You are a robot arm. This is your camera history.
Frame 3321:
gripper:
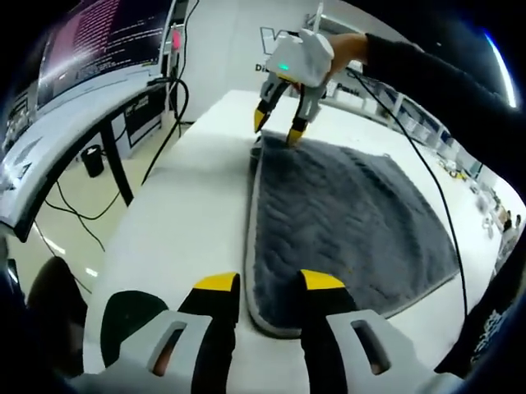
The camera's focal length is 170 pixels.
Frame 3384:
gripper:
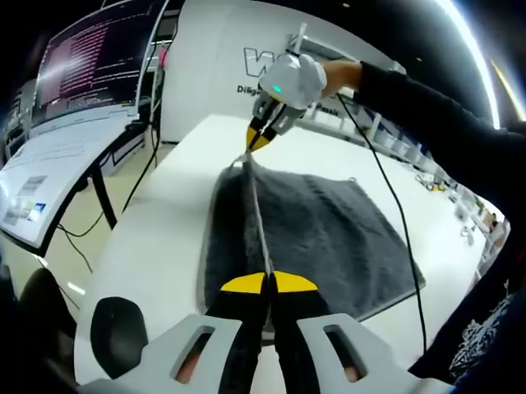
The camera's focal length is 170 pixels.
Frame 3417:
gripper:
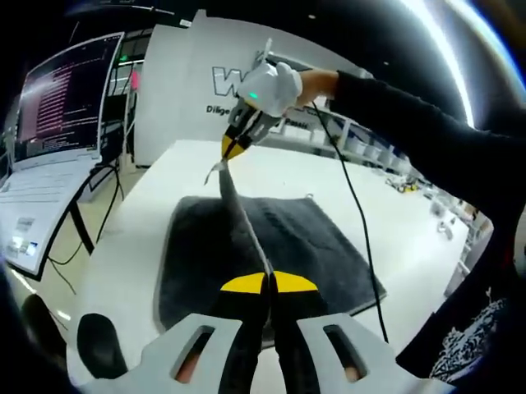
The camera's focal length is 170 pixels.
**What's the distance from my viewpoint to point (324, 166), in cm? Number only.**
99.6

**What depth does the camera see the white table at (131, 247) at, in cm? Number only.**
22.2

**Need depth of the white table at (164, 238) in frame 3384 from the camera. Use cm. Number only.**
19.5

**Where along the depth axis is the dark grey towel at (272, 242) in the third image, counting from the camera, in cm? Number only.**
31.1

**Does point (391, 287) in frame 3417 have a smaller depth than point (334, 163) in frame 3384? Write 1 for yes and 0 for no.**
1

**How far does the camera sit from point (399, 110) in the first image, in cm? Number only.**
229.9

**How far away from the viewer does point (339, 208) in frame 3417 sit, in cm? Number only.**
52.4

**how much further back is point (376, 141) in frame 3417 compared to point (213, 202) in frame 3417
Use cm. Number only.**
309.2

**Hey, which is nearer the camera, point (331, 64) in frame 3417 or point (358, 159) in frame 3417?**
point (331, 64) in frame 3417

